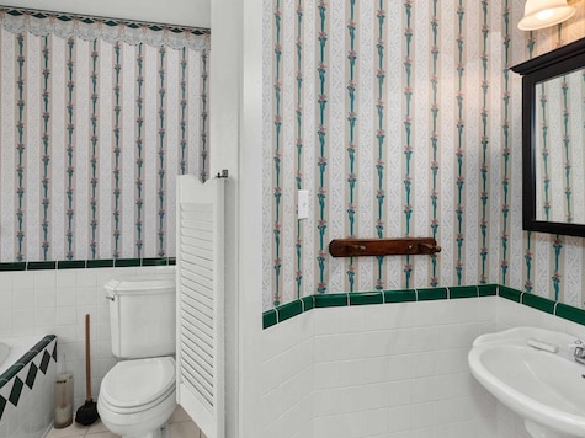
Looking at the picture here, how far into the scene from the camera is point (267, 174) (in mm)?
1459

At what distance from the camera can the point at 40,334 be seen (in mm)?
2440

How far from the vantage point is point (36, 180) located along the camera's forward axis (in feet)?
7.90

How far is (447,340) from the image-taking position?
6.14ft

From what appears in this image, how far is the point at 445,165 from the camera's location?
1.82m

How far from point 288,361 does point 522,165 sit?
50.8 inches

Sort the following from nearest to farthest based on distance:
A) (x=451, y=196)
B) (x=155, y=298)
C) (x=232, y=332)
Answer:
1. (x=232, y=332)
2. (x=451, y=196)
3. (x=155, y=298)

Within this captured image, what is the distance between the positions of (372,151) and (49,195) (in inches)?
78.2

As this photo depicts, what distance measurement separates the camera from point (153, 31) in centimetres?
255

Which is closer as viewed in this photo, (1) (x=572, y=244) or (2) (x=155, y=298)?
(1) (x=572, y=244)

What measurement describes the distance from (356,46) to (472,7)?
64cm

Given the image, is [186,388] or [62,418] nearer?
[186,388]

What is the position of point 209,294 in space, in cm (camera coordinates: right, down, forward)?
(-30, 27, 144)

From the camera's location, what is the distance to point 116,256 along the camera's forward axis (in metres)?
2.55

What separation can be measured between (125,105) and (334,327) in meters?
1.92

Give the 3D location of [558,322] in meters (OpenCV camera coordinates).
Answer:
(1.10, 0.43, 1.66)

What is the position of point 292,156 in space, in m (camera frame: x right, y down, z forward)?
(0.00, -0.25, 1.56)

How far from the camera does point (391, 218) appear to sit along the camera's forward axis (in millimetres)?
1768

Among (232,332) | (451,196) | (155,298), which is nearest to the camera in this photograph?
(232,332)

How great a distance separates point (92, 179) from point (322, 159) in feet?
5.31

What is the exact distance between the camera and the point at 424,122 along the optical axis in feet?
5.85

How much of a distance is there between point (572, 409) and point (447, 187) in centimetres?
95

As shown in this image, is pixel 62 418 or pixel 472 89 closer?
pixel 472 89
